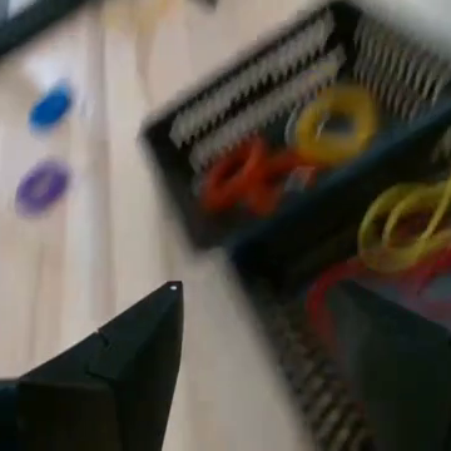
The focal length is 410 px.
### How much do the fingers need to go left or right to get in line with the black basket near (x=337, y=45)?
right 6.4 cm

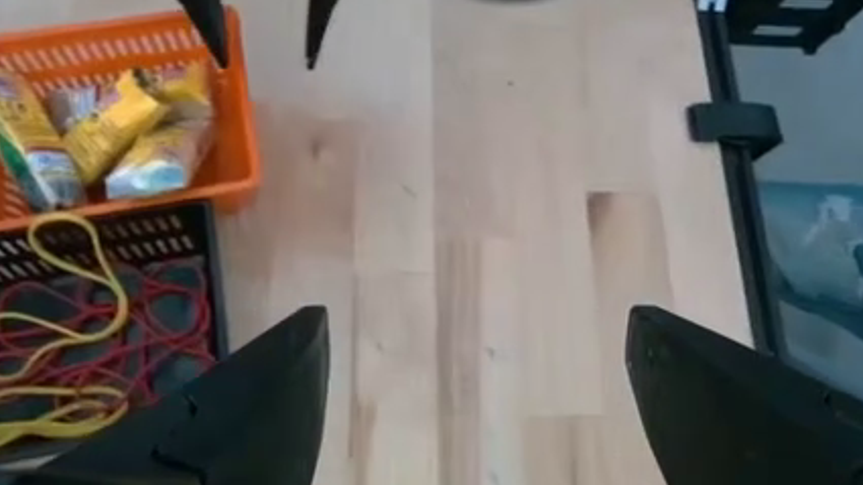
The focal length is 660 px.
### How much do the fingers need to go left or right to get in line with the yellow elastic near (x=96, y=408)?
left 17.5 cm

